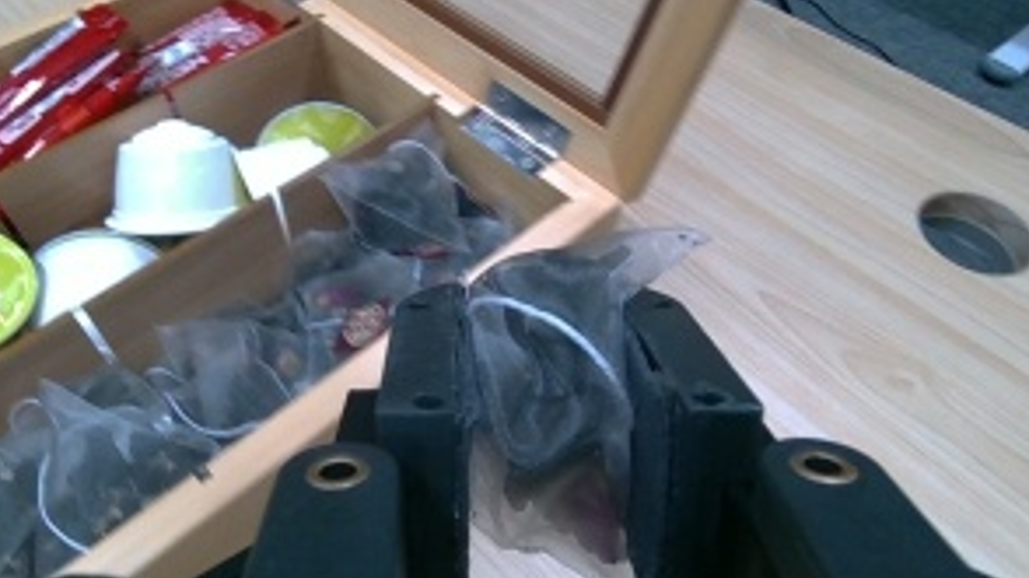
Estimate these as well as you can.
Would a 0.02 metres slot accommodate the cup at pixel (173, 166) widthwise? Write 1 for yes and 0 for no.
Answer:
0
